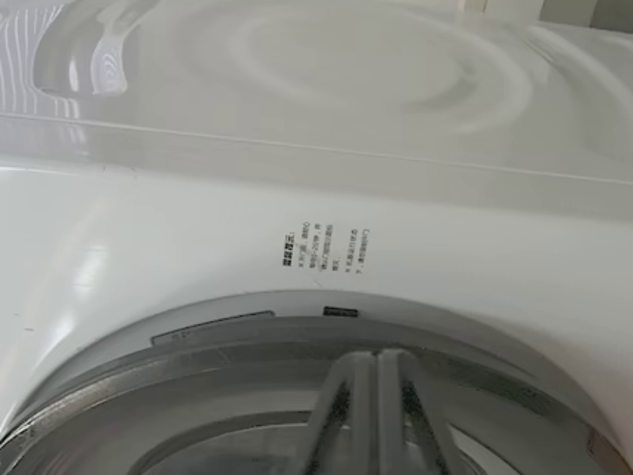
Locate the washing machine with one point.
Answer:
(371, 154)

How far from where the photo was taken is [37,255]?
0.426 meters

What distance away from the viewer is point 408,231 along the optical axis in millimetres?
411

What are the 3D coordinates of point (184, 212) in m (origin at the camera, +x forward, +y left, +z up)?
(0.413, 0.074, 0.013)

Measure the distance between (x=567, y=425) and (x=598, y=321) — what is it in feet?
0.215

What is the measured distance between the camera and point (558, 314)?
419 mm

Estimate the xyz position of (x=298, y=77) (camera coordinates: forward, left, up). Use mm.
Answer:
(563, 14, 119)

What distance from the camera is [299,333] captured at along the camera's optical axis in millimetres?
408

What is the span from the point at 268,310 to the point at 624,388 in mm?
227

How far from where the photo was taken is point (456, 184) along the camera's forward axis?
43.1 cm

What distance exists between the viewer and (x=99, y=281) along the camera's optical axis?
1.414 ft

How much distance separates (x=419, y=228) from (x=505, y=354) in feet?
0.295

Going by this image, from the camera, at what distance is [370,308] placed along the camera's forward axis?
421mm

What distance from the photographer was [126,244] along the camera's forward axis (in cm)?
41.9

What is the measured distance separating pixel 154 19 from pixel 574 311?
1.407 ft
